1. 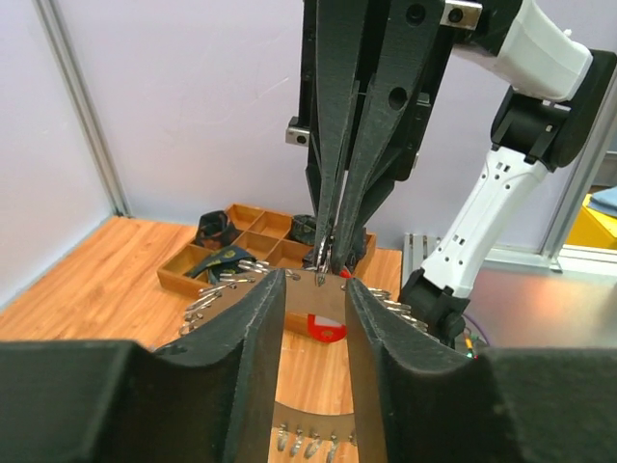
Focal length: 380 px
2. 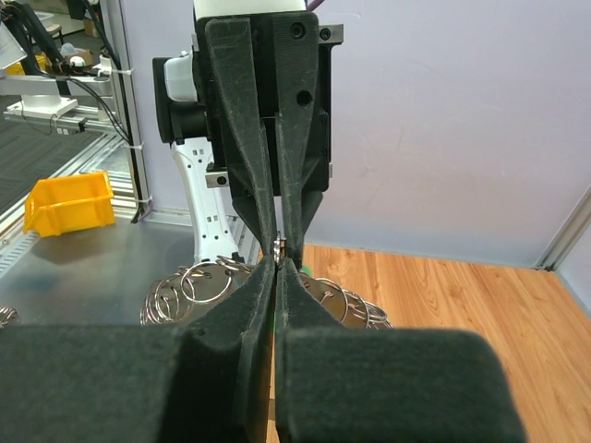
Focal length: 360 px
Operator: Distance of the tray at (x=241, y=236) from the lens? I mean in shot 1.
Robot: about 77.5 cm
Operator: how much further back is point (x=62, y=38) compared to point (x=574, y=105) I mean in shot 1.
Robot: about 33.7 cm
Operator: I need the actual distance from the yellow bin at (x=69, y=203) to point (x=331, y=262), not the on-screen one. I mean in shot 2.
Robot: about 56.7 cm
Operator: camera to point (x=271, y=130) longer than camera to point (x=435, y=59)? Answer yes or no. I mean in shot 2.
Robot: no
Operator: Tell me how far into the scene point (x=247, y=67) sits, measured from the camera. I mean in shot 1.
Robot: about 71.6 cm
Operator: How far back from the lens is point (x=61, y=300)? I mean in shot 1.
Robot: about 69.9 cm
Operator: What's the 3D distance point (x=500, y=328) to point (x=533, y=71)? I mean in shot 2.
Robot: about 49.4 cm
